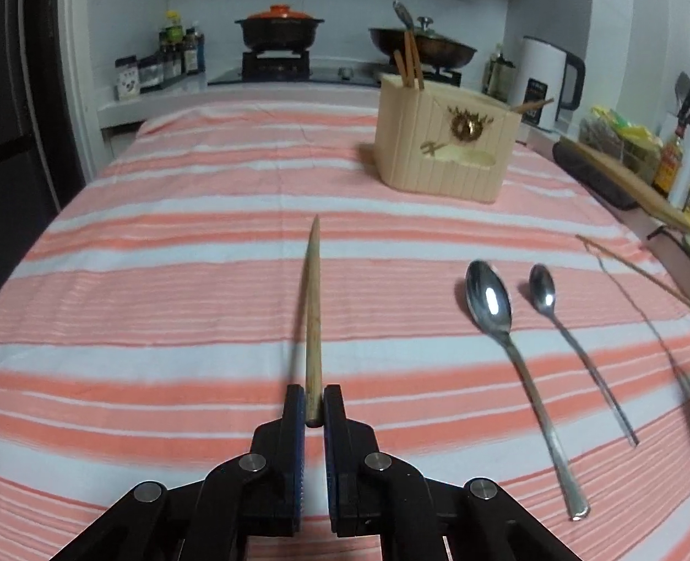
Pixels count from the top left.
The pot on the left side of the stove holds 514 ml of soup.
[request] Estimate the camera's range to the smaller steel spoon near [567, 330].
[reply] Around 0.247m.
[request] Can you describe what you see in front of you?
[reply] My gripper is holding a tapered wooden stick over a striped cloth with metal spoons and a utensil holder on it, with a stove and cookware in the background.
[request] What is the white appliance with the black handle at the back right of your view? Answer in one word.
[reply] Kettle
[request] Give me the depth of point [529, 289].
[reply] It's 0.280m away.
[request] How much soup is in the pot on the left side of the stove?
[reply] 514 ml
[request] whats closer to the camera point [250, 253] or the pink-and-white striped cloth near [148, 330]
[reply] The pink-and-white striped cloth near [148, 330] is closer.
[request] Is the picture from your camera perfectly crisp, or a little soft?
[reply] It is a little soft, especially in the background, though the main objects are still easy to make out.
